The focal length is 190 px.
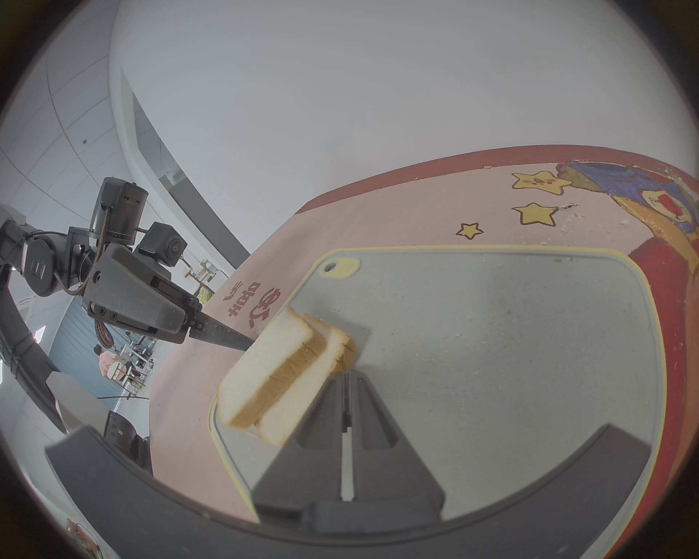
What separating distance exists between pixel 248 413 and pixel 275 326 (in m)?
0.056

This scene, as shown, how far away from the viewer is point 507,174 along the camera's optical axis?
6.35 inches

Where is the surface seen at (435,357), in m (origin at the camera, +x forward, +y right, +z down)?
(0.081, 0.041, 0.037)

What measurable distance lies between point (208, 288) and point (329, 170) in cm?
308.0

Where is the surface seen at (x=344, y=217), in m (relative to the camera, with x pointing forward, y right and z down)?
(0.277, -0.007, -0.094)

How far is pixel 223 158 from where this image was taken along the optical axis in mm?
580

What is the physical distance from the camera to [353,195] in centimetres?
34.3

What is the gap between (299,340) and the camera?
99 millimetres

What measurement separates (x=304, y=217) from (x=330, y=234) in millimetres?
183

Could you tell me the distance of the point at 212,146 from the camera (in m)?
0.551

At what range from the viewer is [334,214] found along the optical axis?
308 mm

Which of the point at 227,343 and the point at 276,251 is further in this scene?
the point at 276,251

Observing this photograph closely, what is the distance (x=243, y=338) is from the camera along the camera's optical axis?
158 millimetres

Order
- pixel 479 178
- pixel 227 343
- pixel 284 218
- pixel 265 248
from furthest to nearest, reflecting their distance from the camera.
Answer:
pixel 284 218, pixel 265 248, pixel 479 178, pixel 227 343

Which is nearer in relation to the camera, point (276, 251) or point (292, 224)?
point (276, 251)

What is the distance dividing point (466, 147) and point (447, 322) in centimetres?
33.1

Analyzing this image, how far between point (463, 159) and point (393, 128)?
0.470 feet

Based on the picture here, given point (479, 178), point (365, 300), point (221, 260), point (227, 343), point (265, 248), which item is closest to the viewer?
point (365, 300)

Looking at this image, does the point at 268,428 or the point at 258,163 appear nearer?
the point at 268,428

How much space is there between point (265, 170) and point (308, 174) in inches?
7.13

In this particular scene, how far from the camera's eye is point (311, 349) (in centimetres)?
9.7

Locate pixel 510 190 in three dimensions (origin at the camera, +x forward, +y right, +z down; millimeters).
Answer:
(139, 159, -88)

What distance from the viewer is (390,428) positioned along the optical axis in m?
0.054
